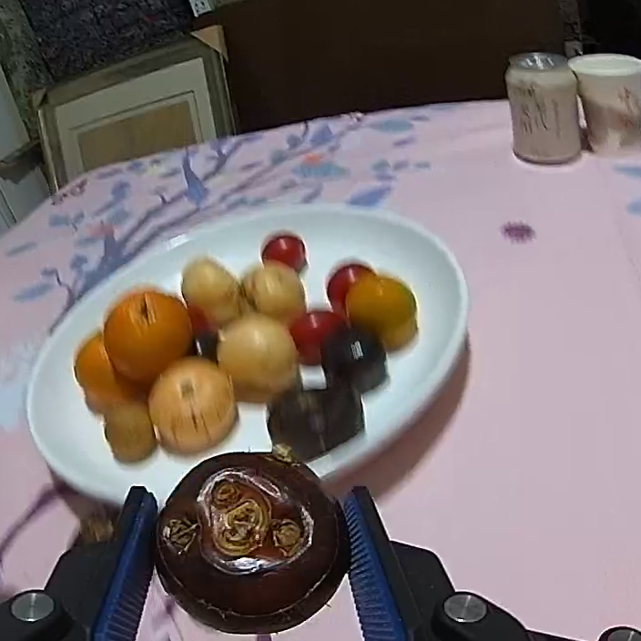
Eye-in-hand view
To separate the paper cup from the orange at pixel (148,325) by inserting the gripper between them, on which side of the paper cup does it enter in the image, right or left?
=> left
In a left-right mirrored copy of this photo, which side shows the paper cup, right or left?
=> left
